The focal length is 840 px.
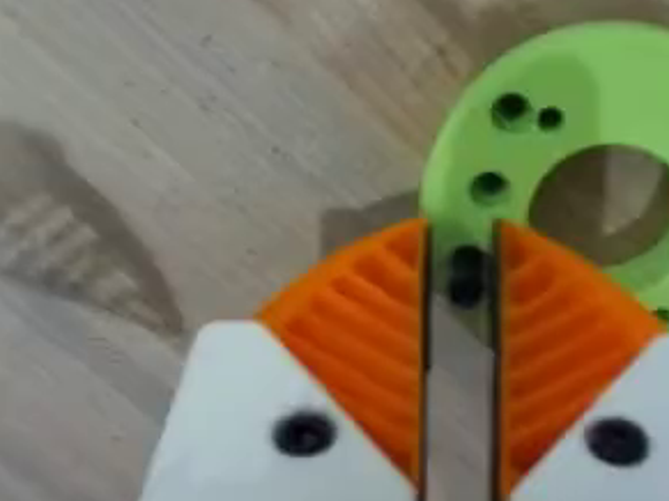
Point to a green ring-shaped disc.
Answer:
(644, 180)

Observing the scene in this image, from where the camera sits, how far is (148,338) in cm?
24.8

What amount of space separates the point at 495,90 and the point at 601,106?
0.96 inches

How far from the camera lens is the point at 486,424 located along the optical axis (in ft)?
0.766

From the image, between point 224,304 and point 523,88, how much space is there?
10.4cm

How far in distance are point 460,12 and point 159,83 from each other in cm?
7.8

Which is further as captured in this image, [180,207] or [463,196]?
[180,207]

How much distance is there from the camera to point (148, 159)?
0.226 meters

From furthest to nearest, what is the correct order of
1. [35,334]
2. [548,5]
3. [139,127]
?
[35,334] → [139,127] → [548,5]

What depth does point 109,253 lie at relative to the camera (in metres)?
0.239

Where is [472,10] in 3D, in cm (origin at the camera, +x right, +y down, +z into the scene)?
(3.3, -5.8, 19.7)

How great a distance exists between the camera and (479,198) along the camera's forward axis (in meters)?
0.196

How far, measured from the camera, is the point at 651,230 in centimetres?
19.9

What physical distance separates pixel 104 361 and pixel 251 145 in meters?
0.081

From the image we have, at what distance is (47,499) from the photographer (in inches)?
10.90

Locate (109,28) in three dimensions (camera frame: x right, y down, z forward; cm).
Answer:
(-5.5, -5.5, 21.5)

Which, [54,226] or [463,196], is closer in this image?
[463,196]

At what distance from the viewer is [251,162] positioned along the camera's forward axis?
8.71 inches
